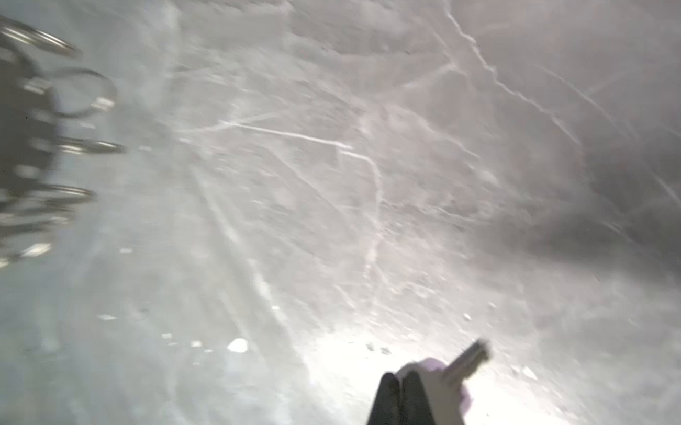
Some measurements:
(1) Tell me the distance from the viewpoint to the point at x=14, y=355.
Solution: That's 0.364 m.
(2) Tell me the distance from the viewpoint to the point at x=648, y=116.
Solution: That's 0.134 m.
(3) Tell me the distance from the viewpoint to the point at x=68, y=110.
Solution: That's 0.330 m.
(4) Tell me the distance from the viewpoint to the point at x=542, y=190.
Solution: That's 0.156 m.
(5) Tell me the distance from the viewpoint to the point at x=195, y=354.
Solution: That's 0.265 m.
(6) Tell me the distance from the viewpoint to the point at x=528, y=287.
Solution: That's 0.161 m.
